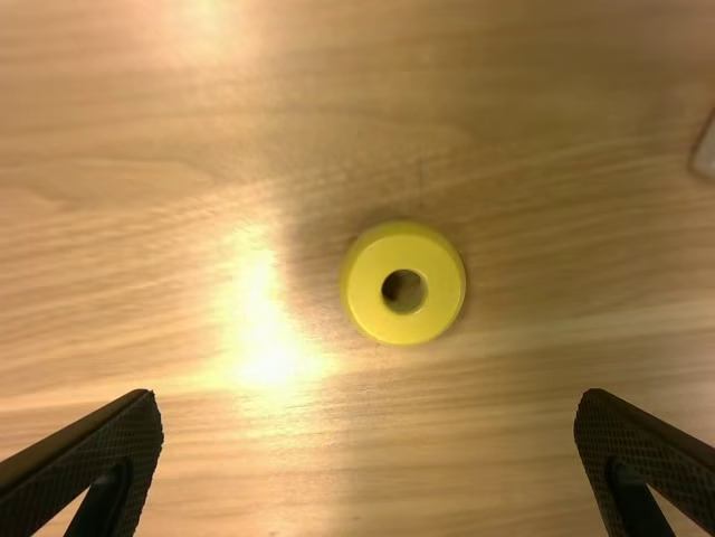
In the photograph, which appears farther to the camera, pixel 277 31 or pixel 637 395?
pixel 637 395

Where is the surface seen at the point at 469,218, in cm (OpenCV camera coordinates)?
(4.4, -1.9, 17.6)

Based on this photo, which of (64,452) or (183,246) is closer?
(64,452)

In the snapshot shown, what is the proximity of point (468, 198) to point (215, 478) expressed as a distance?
169 millimetres

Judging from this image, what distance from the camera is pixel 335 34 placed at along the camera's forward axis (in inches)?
6.40

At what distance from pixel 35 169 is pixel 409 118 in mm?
151

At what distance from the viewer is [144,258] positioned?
7.13 inches

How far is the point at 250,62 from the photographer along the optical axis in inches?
6.49

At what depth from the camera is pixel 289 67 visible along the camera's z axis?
0.542 feet

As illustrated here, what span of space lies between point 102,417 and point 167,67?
0.142 meters

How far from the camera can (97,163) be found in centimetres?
17.3

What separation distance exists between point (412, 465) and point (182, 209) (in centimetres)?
15.1

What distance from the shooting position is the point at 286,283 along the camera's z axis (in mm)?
183

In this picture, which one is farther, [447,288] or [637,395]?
[637,395]

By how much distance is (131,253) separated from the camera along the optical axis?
181 mm

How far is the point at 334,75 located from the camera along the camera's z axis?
16.6 cm

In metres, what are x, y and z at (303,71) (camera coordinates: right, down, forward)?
(-0.022, -0.074, 0.165)

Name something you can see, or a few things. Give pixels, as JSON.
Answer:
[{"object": "yellow ring", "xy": [402, 324]}]
